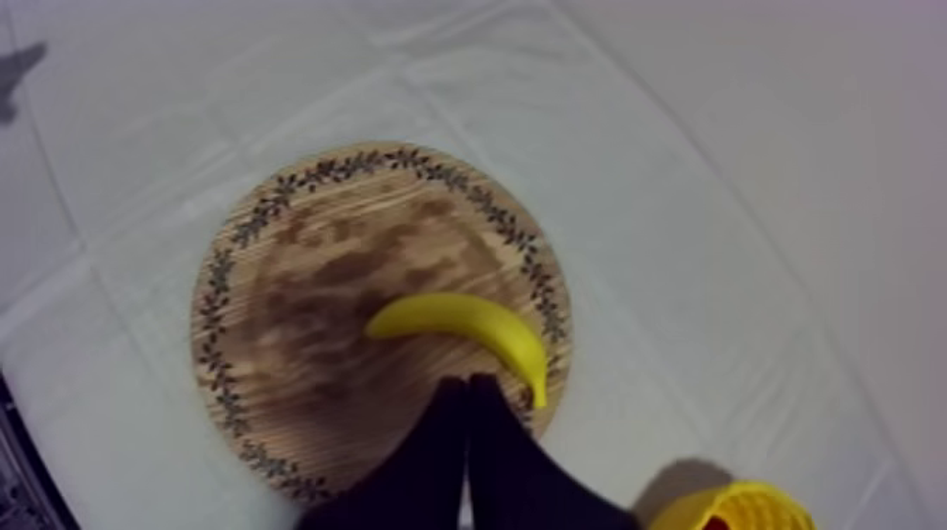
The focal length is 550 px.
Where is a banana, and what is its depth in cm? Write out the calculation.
Location: (455, 313)
Edges: (391, 302), (544, 368)
Size in the image = √((544 − 391)² + (368 − 302)²) = 167 px
Physical size ≈ 12.3 cm
Distance from the camera = focal length × physical size ÷ size in the image = 550 × 12.3 ÷ 167 = 40.5 cm
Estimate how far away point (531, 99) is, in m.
0.504
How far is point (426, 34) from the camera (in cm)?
50.0
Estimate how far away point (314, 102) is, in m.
0.457
